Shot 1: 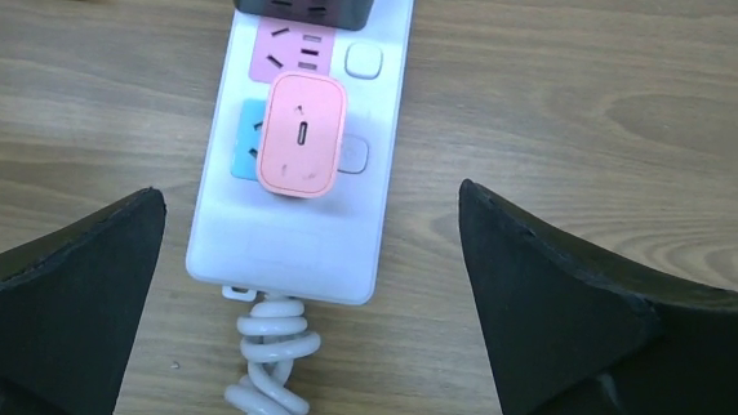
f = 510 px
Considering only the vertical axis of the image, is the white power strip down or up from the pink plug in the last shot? down
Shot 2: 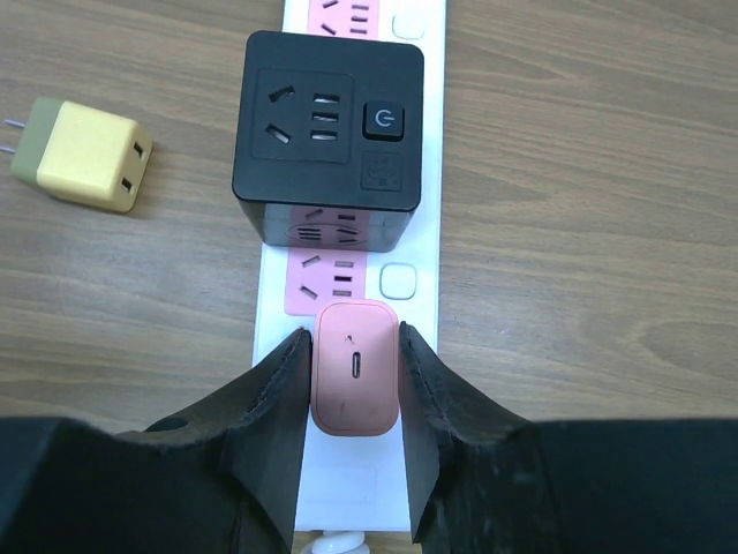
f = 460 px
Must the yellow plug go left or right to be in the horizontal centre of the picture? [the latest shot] right
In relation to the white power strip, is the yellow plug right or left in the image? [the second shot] left
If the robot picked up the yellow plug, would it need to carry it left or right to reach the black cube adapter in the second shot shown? right
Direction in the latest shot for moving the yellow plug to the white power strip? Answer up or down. down
